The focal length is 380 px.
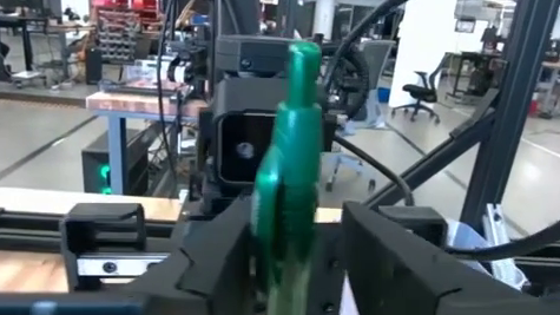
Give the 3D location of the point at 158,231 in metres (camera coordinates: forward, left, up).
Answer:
(0.555, 0.179, -0.109)

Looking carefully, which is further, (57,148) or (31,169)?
(57,148)

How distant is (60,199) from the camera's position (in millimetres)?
618

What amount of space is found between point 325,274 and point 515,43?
429 millimetres

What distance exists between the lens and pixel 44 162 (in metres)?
2.898

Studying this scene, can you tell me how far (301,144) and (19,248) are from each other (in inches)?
22.05

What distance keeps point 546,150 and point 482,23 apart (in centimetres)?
161.8

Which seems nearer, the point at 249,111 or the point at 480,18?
the point at 249,111

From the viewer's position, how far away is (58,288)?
0.444 metres

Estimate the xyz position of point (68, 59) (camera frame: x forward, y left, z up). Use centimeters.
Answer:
(458.9, 260.6, 120.8)

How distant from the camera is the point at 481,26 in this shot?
4535mm

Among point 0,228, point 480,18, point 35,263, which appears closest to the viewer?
point 35,263

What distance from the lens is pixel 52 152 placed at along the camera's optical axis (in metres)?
3.084

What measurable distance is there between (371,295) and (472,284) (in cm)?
2.5

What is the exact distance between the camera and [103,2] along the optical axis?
4.332 meters

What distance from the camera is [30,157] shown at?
2.940m

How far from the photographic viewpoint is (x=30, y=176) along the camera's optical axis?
265.2cm

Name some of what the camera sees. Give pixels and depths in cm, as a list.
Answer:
- green pen [289,175]: 8.7 cm
